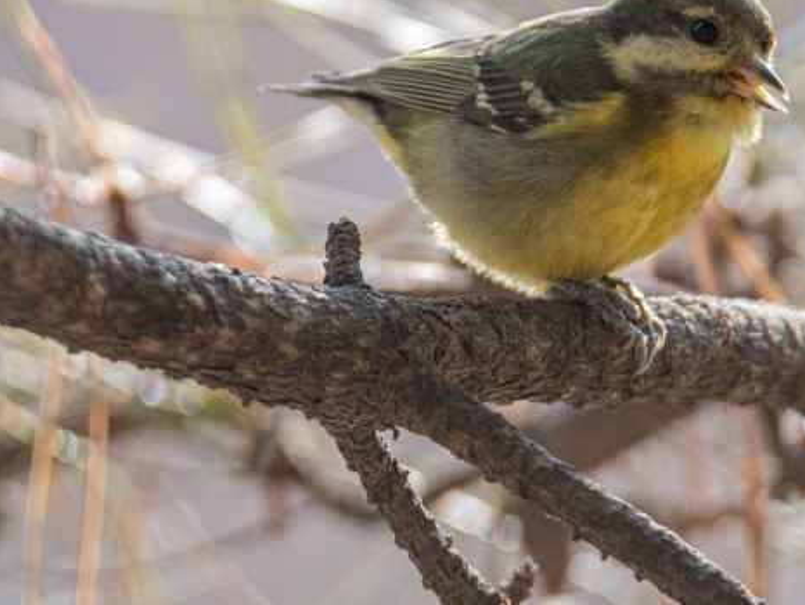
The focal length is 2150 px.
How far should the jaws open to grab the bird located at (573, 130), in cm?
Looks like 5.9 centimetres.

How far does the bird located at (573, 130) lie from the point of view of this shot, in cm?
Estimated at 34.4 centimetres.

